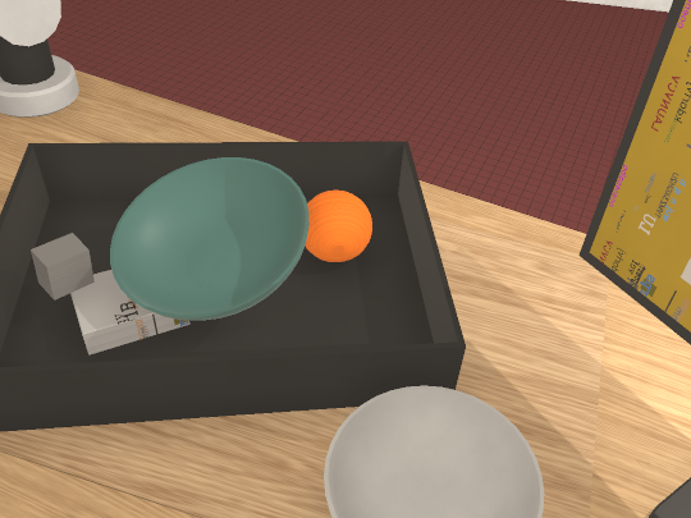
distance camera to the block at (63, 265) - 633 mm.
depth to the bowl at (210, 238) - 699 mm.
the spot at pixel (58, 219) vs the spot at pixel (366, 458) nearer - The spot at pixel (366, 458).
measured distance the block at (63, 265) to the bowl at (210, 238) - 134 mm.
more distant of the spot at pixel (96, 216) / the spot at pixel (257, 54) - The spot at pixel (257, 54).
